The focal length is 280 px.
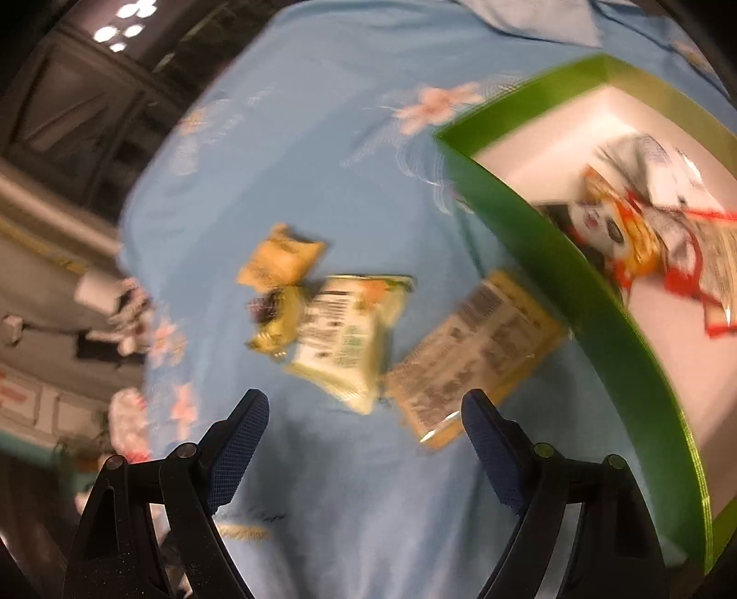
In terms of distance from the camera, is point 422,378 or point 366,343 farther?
point 366,343

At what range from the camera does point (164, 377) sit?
404 millimetres

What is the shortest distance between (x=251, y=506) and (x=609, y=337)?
0.980 feet

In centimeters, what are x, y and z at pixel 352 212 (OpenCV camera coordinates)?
(-1.4, -10.0, 26.4)

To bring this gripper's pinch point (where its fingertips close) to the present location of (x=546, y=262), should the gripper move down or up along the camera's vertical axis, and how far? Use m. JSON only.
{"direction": "up", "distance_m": 0.061}

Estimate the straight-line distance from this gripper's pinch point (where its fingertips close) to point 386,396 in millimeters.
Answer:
56

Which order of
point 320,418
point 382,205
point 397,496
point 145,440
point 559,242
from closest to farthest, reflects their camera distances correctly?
point 559,242, point 397,496, point 320,418, point 382,205, point 145,440

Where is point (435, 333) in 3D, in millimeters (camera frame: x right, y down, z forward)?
(39, 10, 158)

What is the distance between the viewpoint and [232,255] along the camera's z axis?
0.38 m

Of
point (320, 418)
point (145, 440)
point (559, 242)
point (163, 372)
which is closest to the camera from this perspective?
point (559, 242)

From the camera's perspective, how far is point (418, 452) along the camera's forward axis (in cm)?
15.6

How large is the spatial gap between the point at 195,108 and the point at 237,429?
630 mm

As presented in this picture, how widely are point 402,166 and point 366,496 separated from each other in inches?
11.03

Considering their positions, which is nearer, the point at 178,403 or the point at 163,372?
the point at 178,403

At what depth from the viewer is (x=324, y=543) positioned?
16.0 centimetres

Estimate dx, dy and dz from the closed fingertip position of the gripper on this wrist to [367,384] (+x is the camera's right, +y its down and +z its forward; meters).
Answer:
(-0.001, 0.007, 0.046)

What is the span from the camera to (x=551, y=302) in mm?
134

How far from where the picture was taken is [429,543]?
12.7 cm

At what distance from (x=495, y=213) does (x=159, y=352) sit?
0.59 meters

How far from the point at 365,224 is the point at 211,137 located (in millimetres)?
414

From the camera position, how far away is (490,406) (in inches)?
3.55

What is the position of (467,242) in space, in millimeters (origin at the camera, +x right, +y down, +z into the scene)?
(70, -51, 184)

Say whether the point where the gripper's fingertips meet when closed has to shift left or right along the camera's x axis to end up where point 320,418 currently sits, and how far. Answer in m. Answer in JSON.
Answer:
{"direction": "left", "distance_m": 0.036}

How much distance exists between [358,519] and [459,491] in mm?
74

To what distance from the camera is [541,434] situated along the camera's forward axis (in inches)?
4.72

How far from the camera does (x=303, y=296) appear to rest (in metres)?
0.21

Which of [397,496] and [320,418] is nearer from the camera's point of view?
[397,496]
